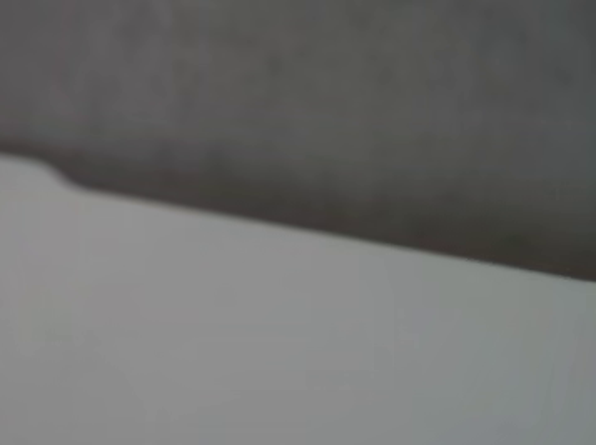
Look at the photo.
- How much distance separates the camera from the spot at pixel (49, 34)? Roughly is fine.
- about 62 cm
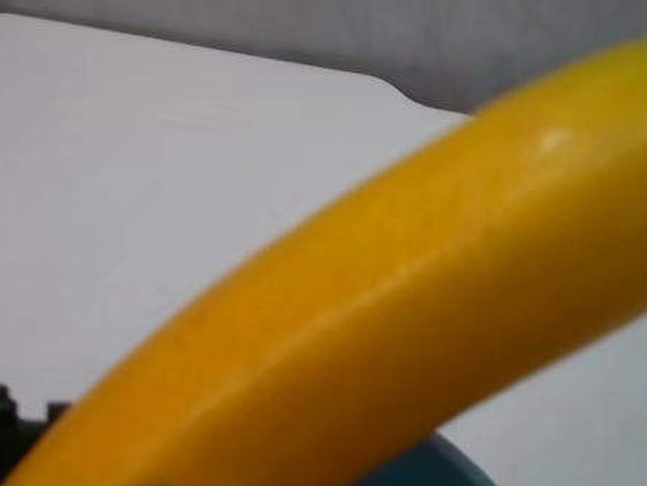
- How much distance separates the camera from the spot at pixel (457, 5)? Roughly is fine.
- about 55 cm
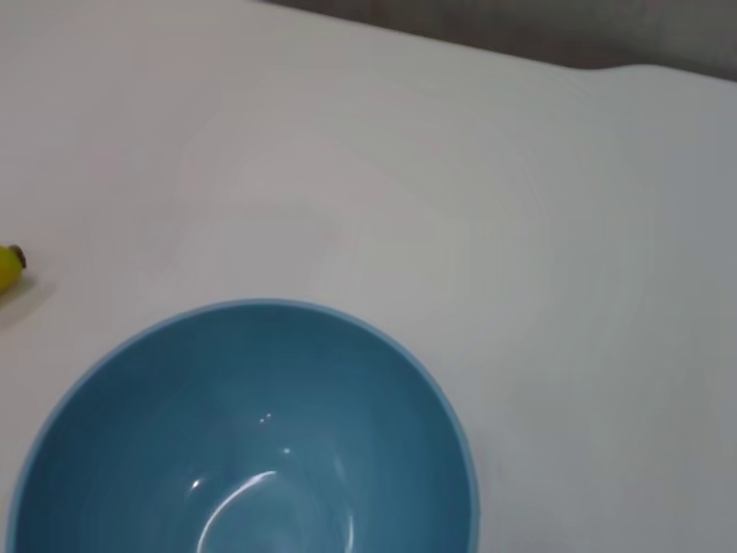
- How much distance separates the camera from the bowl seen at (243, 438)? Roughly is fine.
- about 30 cm
